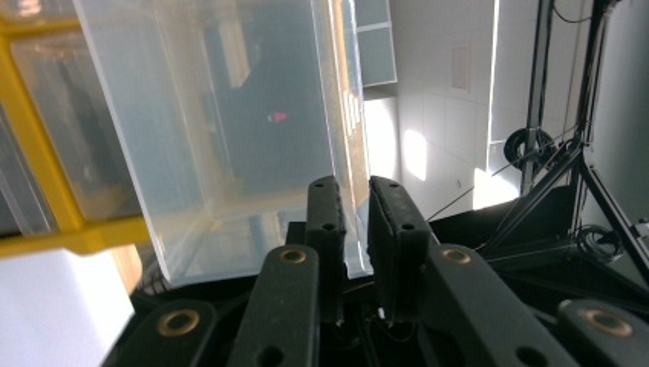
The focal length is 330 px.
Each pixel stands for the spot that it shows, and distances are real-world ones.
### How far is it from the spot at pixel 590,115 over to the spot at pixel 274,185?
143 cm.

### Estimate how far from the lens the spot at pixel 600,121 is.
132 cm.

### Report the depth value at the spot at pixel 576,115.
128 cm.

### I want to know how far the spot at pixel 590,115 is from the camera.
121 cm.

